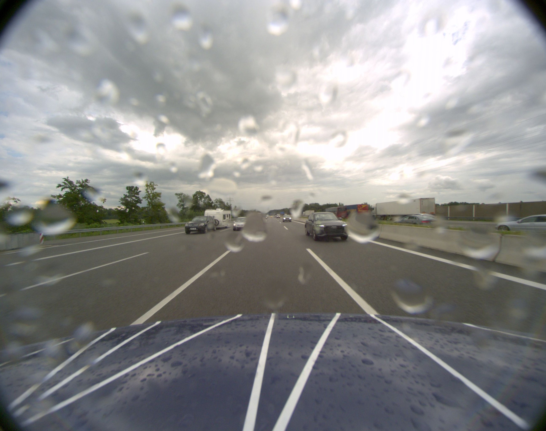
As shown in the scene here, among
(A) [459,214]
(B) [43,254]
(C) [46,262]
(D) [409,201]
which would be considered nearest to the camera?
(C) [46,262]

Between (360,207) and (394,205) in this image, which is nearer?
(394,205)

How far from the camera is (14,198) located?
21.4 meters

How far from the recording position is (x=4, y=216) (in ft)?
66.2

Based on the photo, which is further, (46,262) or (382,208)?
(382,208)

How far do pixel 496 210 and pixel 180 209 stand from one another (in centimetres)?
7803

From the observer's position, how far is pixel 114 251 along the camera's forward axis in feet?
33.3

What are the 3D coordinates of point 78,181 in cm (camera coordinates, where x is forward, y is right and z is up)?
(2671, -2724, 507)

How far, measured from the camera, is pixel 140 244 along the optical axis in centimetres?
1250

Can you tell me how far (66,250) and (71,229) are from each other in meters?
15.4

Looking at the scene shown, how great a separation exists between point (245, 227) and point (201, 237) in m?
5.63

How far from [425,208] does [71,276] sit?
132 feet

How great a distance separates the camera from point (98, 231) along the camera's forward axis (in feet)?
69.4

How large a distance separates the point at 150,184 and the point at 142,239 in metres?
30.9

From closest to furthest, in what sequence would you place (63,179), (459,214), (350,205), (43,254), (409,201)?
1. (43,254)
2. (63,179)
3. (409,201)
4. (459,214)
5. (350,205)

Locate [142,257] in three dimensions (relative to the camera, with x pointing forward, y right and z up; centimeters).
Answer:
(837, -572, -174)

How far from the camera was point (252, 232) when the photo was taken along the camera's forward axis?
18.9 meters

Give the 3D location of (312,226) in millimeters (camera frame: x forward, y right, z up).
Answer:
(13301, 2673, -623)

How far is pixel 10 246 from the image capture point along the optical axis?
415 inches

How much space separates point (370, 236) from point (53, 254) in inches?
688

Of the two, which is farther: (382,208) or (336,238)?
(382,208)

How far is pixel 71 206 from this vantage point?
2542cm

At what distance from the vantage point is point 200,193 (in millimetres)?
70722
